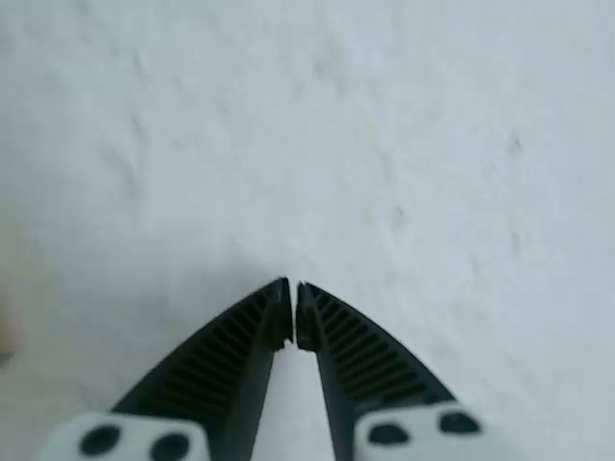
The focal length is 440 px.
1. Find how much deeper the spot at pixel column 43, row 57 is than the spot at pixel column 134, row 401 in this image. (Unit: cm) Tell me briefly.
Estimated 4 centimeters.
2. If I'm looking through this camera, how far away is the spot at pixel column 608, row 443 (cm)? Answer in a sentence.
That's 15 centimeters.
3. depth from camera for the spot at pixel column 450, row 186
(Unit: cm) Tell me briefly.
Roughly 14 centimeters from the viewpoint.
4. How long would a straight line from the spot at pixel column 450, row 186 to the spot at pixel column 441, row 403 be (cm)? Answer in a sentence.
It comes to 8 centimeters.
